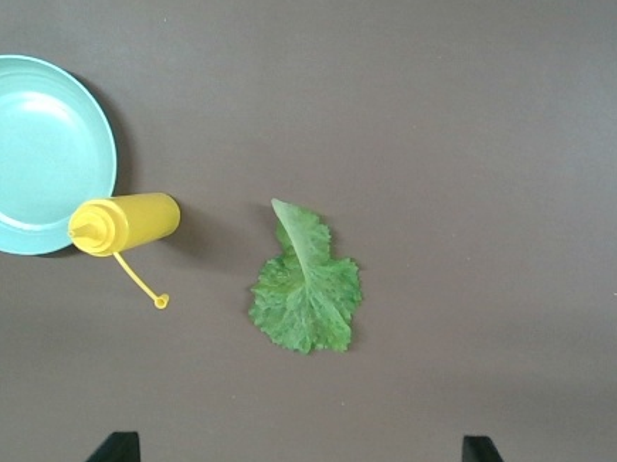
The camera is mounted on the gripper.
Query: how far away is the lettuce leaf at [305, 284] from the surface at [78, 121]
[cm]
Result: 28.5 cm.
Query: Estimate the distance from the camera to the lettuce leaf at [305, 284]. [cm]
Result: 56.5 cm.
Query: What's the depth of the surface at [187, 288] in this frame, in cm?
Result: 59.8 cm.
Query: Depth to the surface at [456, 116], please. [cm]
Result: 55.1 cm.
Query: How much distance separates the camera from the surface at [247, 309], in cm?
Result: 59.5 cm.
Query: Say the depth of the surface at [51, 46]. [cm]
Result: 57.9 cm.
